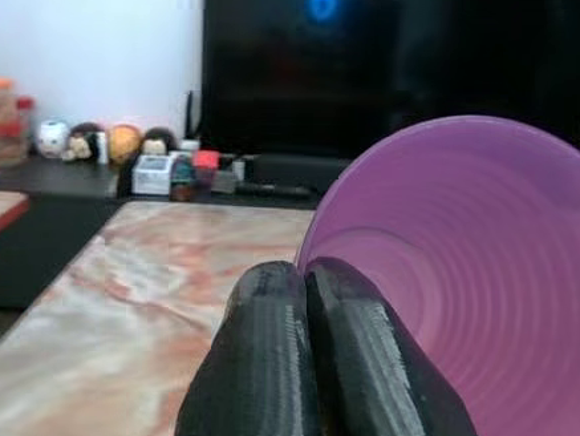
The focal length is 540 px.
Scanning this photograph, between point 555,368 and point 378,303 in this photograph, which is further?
point 555,368

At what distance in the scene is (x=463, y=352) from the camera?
0.151m

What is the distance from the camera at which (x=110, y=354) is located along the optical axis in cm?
43.9

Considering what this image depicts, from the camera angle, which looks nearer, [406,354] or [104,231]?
[406,354]

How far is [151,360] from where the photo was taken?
1.429 feet

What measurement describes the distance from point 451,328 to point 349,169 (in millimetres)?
67

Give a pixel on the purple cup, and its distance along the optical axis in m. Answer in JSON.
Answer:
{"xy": [491, 311], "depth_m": 0.149}

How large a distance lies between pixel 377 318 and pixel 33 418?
1.212 feet

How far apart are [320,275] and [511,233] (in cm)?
7.4

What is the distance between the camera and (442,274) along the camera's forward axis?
0.520ft

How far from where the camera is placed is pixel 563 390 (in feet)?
0.408

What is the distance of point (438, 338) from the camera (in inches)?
6.27

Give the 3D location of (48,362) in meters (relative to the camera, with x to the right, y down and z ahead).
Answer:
(-0.197, 0.118, 0.423)

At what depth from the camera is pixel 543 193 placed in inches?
5.09

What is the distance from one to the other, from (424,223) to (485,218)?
0.053 feet

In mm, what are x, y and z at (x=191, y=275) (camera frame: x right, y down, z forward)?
(-109, 64, 590)

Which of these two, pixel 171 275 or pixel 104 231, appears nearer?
pixel 171 275

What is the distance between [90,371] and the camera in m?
0.416
